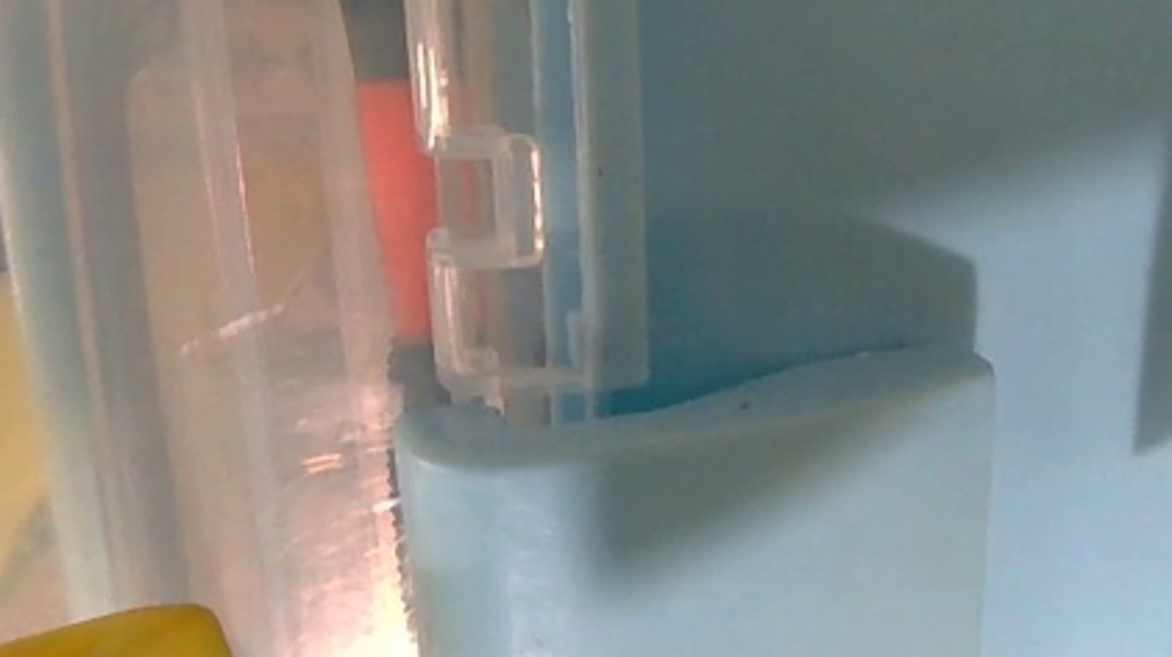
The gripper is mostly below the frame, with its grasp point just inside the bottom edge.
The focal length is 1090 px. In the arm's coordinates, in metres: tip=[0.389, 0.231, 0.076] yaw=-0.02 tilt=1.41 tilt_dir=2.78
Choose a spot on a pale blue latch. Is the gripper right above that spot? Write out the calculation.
Pale blue latch: pixel (691, 624)
Where the gripper would land: (916, 626)
Error right in the picture ≈ 0.012 m (measured in the arm's xy plane; from this camera angle, the point appears left of the landing spot)
Error up in the picture ≈ 0.008 m
Picture right, in the arm's axes = (cos(yaw), sin(yaw)) = (cos(-0.02), sin(-0.02)) = (1.000, -0.020)
Picture up, in the arm's axes = (-sin(yaw), cos(yaw)) = (0.020, 1.000)
Move = error right * picture right + error up * picture up = 0.012 * (1.000, -0.020) + 0.008 * (0.020, 1.000) = (0.012, 0.008) m
New position = tip + move = (0.389, 0.231) + (0.012, 0.008) = (0.401, 0.239) m
Distance to move = sqrt(0.012^2 + 0.008^2) = 0.014 m
Lined up (within 0.02 m)? 0.014 < 0.02, so yes
